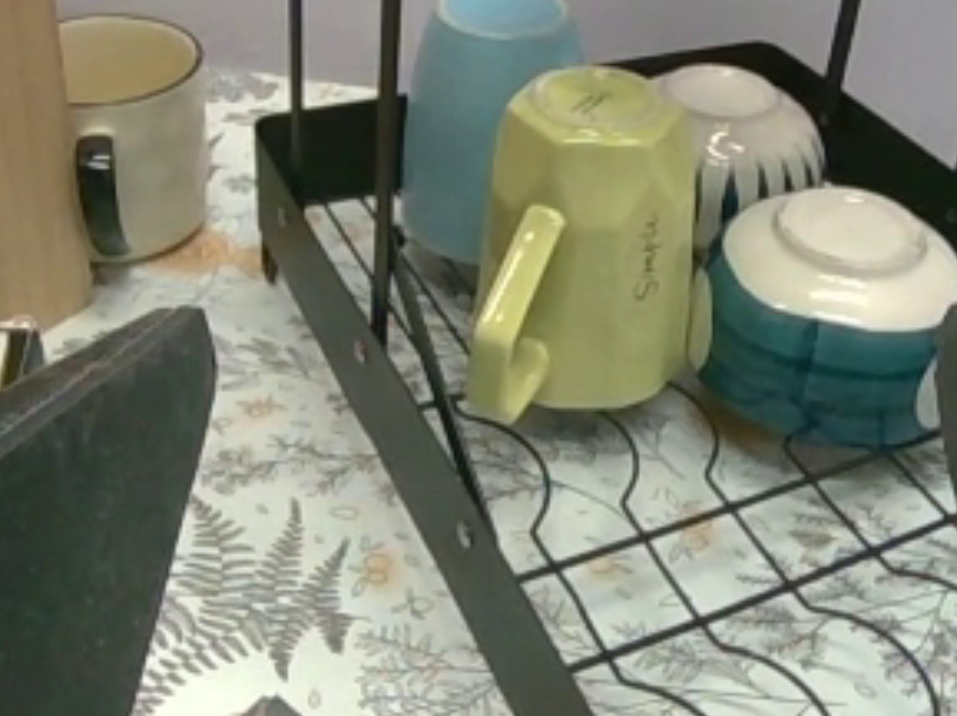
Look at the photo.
A bar sliding in from the right side of the image would reach which one last, the yellow-green mug at (584, 313) or the cream mug at (134, 71)?
A. the yellow-green mug
B. the cream mug
Answer:
B
Would pushing the yellow-green mug at (584, 313) to the right, as seen from the camera, move it toward the cream mug at (134, 71)?
A. no
B. yes
Answer:
A
